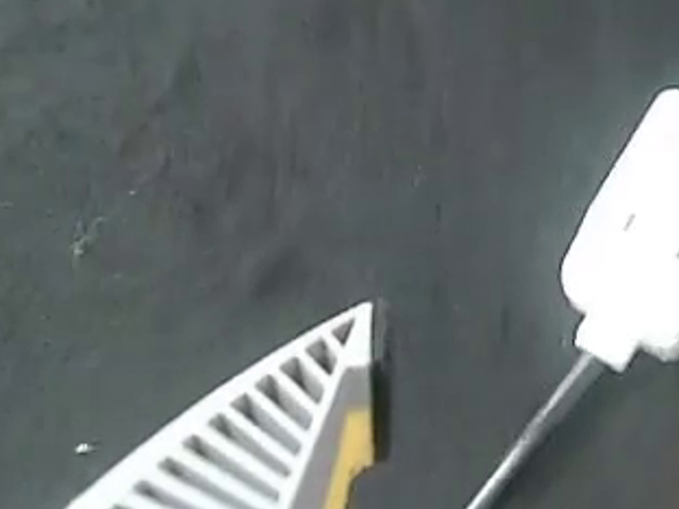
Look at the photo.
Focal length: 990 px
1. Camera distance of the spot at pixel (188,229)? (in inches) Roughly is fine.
Looks like 10 inches.
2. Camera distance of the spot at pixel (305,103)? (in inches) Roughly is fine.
Looks like 9 inches.
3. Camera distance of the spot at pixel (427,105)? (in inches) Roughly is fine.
Looks like 9 inches.
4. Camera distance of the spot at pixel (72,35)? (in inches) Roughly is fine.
Looks like 10 inches.
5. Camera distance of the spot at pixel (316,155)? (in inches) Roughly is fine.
Looks like 9 inches.
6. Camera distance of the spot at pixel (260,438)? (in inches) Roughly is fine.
Looks like 4 inches.
